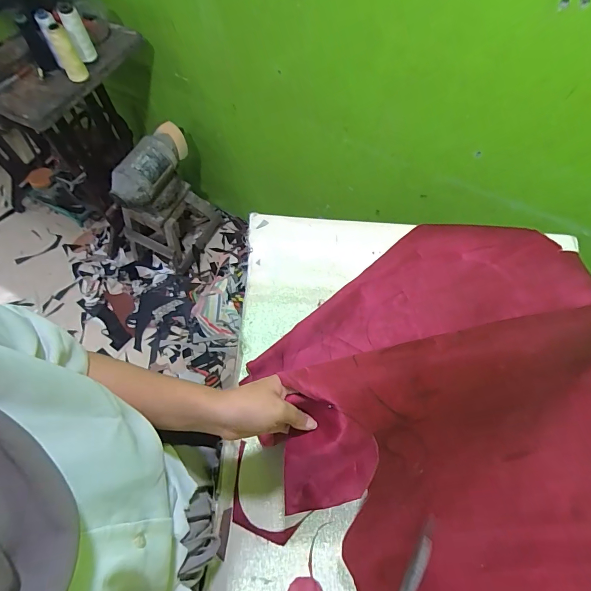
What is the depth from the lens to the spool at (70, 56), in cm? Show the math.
Edges: (50, 24), (82, 83)
Real size parallel to the image plane: about 15.1 cm
Size in pixels = sqrt((82 - 50)^2 + (83 - 24)^2) = 67 px
Focal length: about 370 px
Distance from the camera = focal length * real size / size in pixels = 370 * 15.1 / 67 = 83.4 cm
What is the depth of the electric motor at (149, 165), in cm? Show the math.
Edges: (182, 132), (119, 202)
Real size parallel to the image plane: about 28.8 cm
Size in pixels = sqrt((182 - 119)^2 + (202 - 132)^2) = 94 px
Distance from the camera = focal length * real size / size in pixels = 370 * 28.8 / 94 = 113.4 cm
